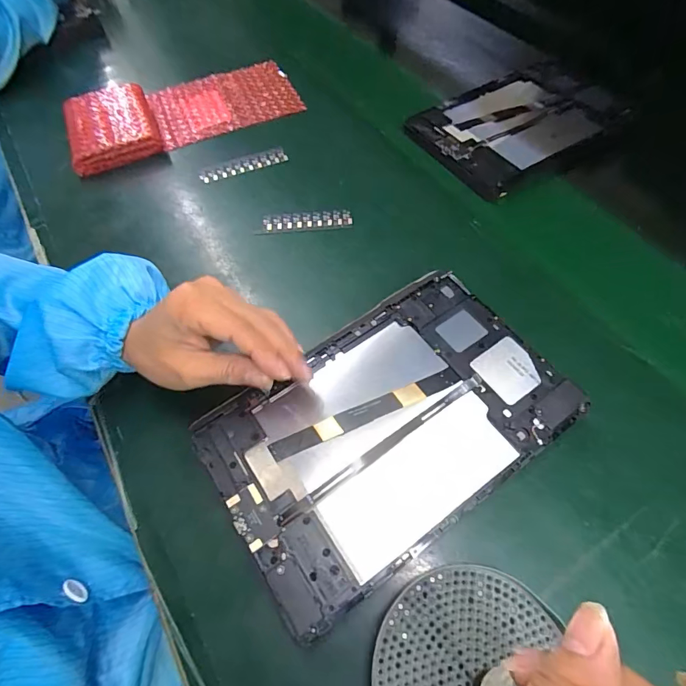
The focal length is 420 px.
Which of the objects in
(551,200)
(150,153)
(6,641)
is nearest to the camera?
(6,641)

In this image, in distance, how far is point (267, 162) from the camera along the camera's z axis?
0.476 meters

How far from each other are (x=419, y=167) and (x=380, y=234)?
105 millimetres

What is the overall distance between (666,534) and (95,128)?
651 mm

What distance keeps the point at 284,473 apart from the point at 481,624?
14.9cm

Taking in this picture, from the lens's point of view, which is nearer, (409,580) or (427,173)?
(409,580)

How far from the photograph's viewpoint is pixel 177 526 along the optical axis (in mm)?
293

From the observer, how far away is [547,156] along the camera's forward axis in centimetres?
44.9

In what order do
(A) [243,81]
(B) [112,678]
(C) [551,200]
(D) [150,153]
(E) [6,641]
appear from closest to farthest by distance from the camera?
(E) [6,641] < (B) [112,678] < (C) [551,200] < (D) [150,153] < (A) [243,81]

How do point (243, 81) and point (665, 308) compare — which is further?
point (243, 81)

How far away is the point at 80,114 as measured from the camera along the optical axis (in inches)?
19.46

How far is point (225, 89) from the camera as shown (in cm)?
54.4

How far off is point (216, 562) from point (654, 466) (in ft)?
1.005

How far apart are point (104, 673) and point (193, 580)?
13.8cm

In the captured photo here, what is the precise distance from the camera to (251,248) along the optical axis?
0.428m

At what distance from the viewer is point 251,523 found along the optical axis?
26.5 centimetres

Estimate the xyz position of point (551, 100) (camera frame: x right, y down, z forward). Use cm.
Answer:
(24.9, -28.9, 50.1)

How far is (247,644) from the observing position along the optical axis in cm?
25.8

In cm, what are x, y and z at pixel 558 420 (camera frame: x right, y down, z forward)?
(14.6, 5.3, 28.6)

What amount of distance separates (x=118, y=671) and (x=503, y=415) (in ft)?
1.159

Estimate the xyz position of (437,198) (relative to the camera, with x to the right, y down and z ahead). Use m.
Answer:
(0.098, -0.151, 0.439)

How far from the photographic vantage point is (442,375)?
1.017 ft

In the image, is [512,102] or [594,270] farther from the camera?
[512,102]
